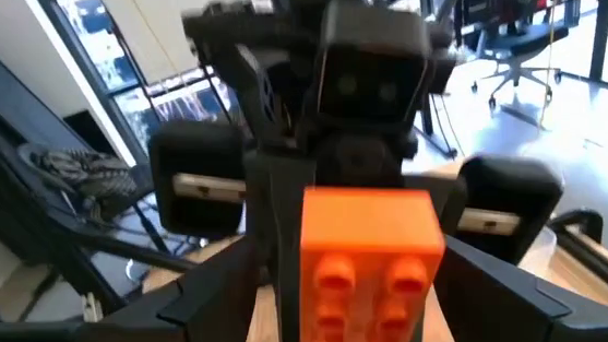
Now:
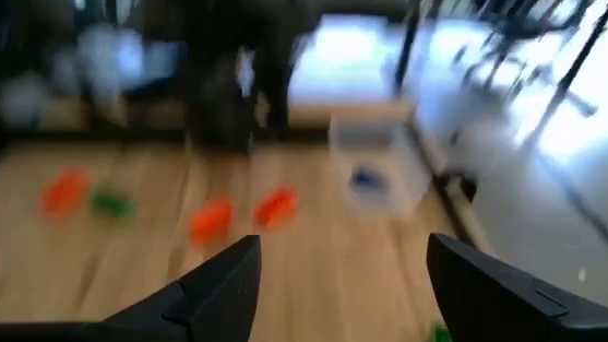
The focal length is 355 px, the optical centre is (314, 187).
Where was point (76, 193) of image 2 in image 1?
out of view
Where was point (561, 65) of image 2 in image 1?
[581, 59]
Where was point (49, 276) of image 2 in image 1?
out of view
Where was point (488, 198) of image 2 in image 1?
hidden
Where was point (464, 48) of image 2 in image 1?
[477, 79]
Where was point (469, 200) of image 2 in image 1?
[596, 240]
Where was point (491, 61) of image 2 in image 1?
[509, 81]
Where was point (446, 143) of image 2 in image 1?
hidden
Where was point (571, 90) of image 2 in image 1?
[605, 80]
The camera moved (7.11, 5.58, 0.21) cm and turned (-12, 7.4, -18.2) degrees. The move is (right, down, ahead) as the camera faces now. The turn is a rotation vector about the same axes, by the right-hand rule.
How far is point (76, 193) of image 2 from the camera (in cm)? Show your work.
In image 1: out of view, so can't triangulate
Depth by eye: about 54.8 cm
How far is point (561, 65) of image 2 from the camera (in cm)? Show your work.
In image 1: (581, 59)
Lens distortion: small
With the camera's turn undone = (581, 59) rotated by (12, -7.4, 18.2) degrees = (568, 70)
Parallax in x = 568 - 561 = 7 px, too small to triangulate
Depth by eye: about 306.4 cm
